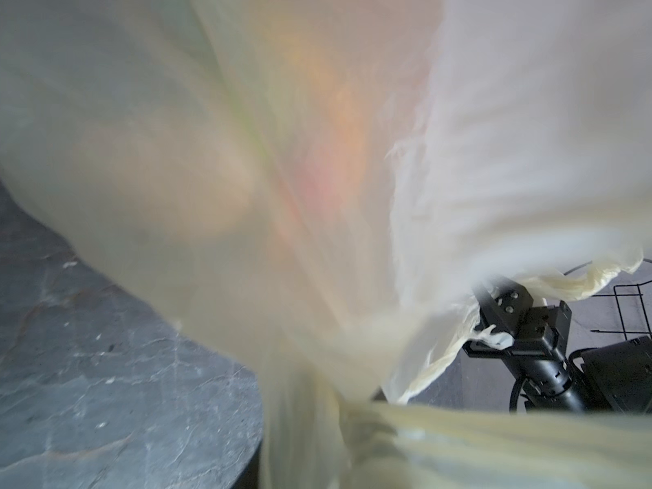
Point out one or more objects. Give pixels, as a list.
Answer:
- plastic bag [196,148]

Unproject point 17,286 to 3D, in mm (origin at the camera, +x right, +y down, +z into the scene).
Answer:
(-138, 17, 126)

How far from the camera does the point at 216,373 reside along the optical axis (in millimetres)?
192

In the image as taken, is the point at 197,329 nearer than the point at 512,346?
Yes

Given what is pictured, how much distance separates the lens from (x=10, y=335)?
0.123 m

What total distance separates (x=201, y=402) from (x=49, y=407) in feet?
0.242

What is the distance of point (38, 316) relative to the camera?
0.130 metres

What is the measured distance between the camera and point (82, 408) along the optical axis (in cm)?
13.8

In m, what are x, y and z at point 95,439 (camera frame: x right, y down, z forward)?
(-0.114, 0.090, 0.140)

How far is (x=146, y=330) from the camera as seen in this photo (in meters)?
0.163

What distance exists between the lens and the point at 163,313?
175 mm

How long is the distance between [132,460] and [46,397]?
5.3 cm

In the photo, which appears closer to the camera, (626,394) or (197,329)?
(197,329)

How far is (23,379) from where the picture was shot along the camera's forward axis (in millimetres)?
124

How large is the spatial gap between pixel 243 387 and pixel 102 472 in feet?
0.270

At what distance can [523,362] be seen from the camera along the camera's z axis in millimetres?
278

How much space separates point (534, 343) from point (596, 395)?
89 millimetres

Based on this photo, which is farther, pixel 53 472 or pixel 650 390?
pixel 650 390
